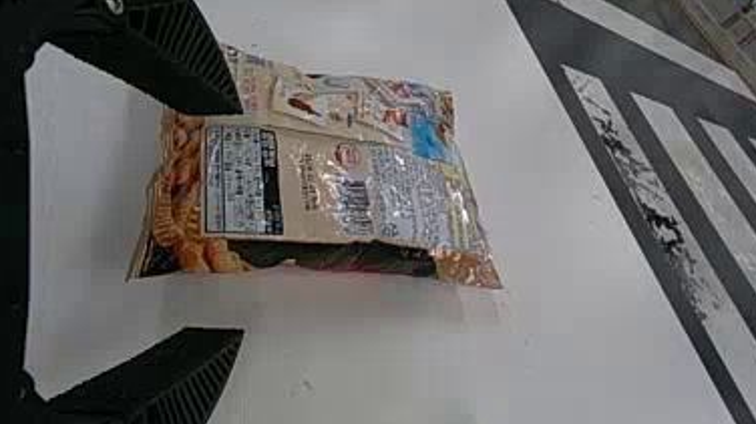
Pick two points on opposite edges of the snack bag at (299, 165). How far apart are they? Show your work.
True size ≈ 18.5 cm
Edge pixels: (164, 162), (465, 169)
Size in pixels = √((465 - 164)² + (169 - 162)²) = 301 px
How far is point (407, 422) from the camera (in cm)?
23.9
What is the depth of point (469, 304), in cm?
30.5
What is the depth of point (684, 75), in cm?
407.0
